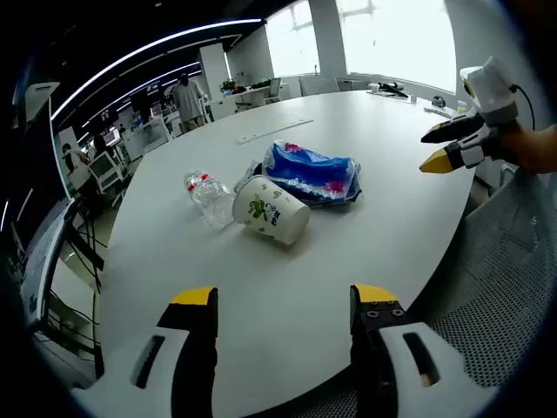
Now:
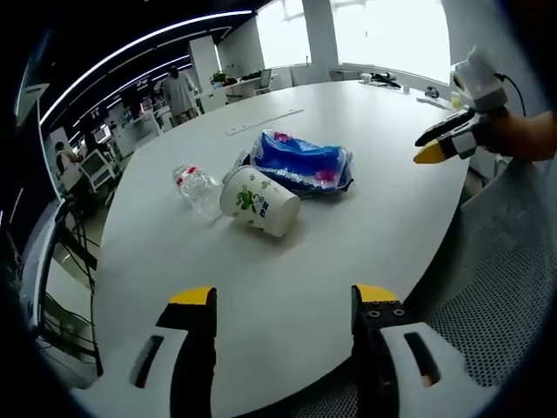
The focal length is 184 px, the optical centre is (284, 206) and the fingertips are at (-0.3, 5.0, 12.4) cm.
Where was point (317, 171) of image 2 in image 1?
[326, 182]
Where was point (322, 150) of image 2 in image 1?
[332, 161]
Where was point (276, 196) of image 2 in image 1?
[287, 205]
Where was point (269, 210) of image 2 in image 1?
[280, 219]
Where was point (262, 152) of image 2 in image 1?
[273, 162]
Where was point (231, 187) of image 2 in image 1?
[244, 196]
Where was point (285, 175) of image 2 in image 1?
[295, 185]
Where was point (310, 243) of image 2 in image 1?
[318, 251]
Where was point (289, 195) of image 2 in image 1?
[300, 205]
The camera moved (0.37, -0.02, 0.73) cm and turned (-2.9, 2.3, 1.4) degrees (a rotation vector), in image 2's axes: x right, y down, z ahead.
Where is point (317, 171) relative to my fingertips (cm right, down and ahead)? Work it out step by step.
In image 1: (326, 182)
Lens distortion: small
Corrected for the turn = (326, 182) rotated by (2.9, -2.3, -1.4) degrees = (318, 172)
Shift in x = 318 − 317 = 1 px, too small to triangulate
Estimated depth ≈ 26.2 cm
Right of the camera ≈ 4.8 cm
Down from the camera ≈ -5.1 cm
From the fingertips = (right, down, depth) − fingertips = (4.8, -5.1, 26.2) − (-0.3, 5.0, 12.4) = (5.1, -10.1, 13.8) cm
Is that point where the fingertips would close? no
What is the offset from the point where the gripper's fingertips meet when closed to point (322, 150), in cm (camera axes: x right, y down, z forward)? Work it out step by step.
In image 1: (332, 161)
Lens distortion: small
Corrected for the turn = (332, 161) rotated by (2.9, -2.3, -1.4) degrees = (324, 150)
Shift in x = 324 − 322 = 2 px, too small to triangulate
Estimated depth ≈ 26.2 cm
Right of the camera ≈ 5.7 cm
Down from the camera ≈ -8.5 cm
From the fingertips = (right, down, depth) − fingertips = (5.7, -8.5, 26.2) − (-0.3, 5.0, 12.4) = (6.0, -13.5, 13.8) cm
Is that point where the fingertips would close? no
